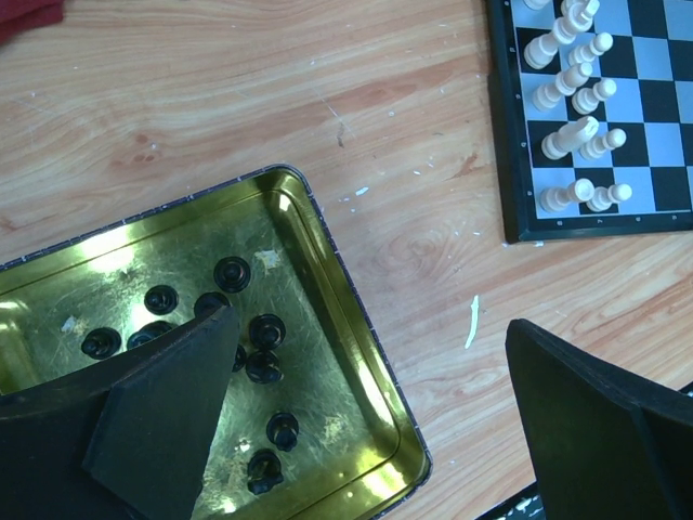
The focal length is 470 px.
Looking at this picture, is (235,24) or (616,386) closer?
(616,386)

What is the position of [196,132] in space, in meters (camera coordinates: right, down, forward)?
(-0.084, -0.071, 0.267)

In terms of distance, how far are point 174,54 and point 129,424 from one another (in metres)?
0.240

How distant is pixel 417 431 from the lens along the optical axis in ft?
0.732

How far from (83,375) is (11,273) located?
147 millimetres

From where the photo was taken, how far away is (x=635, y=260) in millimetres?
322

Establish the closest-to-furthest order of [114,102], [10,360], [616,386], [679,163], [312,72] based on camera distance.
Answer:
[616,386] → [10,360] → [114,102] → [312,72] → [679,163]

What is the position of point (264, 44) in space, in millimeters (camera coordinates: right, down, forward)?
(-48, -127, 280)

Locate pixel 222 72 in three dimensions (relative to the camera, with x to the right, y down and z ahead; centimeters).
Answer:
(-7.1, -10.8, 27.3)

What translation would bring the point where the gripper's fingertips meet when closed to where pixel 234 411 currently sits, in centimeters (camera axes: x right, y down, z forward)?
(-6.7, 6.0, 10.2)

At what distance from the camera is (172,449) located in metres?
0.105

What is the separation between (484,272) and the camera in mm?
296

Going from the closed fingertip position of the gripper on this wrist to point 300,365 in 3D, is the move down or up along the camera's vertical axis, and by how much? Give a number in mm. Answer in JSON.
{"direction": "down", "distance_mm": 39}

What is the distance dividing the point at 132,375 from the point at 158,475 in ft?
0.080

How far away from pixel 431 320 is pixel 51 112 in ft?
0.783

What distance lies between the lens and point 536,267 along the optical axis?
0.304 metres

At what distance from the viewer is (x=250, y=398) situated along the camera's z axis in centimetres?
25.4

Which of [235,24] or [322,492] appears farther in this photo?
[235,24]

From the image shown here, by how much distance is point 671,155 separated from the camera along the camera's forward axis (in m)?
0.317

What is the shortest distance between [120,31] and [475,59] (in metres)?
0.217

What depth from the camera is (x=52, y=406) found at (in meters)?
0.071

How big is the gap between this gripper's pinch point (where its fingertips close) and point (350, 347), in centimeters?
11.8

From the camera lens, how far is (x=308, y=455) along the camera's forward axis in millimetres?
257

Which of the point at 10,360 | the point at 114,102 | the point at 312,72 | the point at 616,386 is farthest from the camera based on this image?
the point at 312,72

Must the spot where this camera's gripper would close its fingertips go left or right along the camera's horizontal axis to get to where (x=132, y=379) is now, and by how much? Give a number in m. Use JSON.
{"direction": "left", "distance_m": 0.048}

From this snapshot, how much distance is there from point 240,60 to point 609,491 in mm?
274
